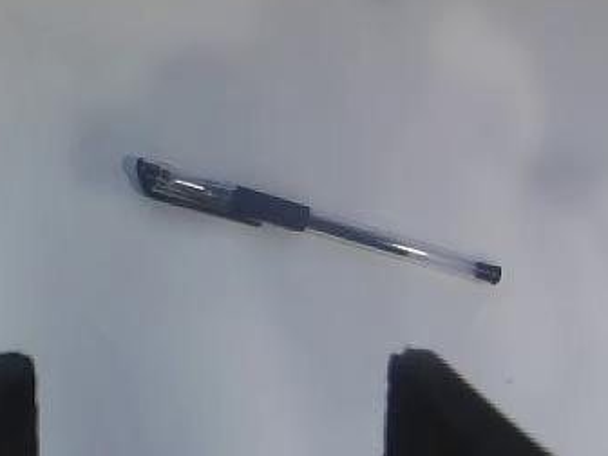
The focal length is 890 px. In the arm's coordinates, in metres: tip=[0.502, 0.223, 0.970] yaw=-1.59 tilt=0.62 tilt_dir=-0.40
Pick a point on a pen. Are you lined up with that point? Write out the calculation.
Pen: pixel (304, 218)
Spot straight below the gripper: (57, 382)
Gap right in the image ~ 0.089 m
Gap up in the image ~ 0.061 m
Image right, in the arm's axes = (cos(yaw), sin(yaw)) = (cos(-1.59), sin(-1.59)) = (-0.019, -1.000)
Image up, in the arm's axes = (-sin(yaw), cos(yaw)) = (1.000, -0.019)
Move = gap right * image right + gap up * image up = 0.089 * (-0.019, -1.000) + 0.061 * (1.000, -0.019) = (0.059, -0.090) m
Goal = tip + move = (0.502, 0.223) + (0.059, -0.090) = (0.561, 0.133) m
Length of the move = sqrt(0.059**2 + (-0.090)**2) = 0.108 m
Lined up (within 0.02 m)? 0.108 >= 0.02, so no
